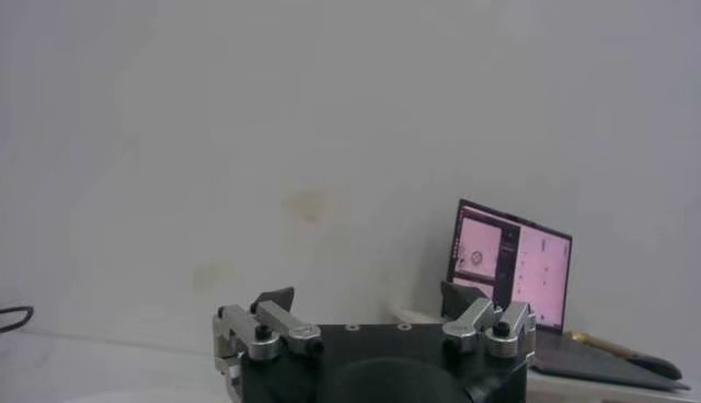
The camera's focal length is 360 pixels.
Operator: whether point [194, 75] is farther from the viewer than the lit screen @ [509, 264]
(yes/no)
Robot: No
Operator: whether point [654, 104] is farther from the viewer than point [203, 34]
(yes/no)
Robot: Yes
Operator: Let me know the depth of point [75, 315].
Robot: 61.5 centimeters
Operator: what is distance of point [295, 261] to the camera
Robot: 74.0 centimeters
